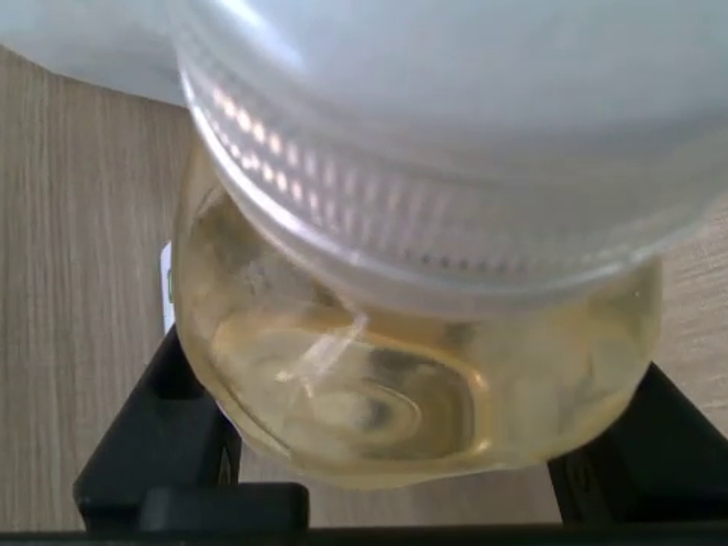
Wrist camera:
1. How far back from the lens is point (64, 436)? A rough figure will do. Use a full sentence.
Along the camera's viewing axis, point (64, 436) is 8 inches out.
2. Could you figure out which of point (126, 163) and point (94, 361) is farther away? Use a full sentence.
Checking point (126, 163) against point (94, 361), the farther from the camera turns out to be point (126, 163).
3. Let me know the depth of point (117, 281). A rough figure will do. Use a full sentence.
Along the camera's viewing axis, point (117, 281) is 10 inches out.
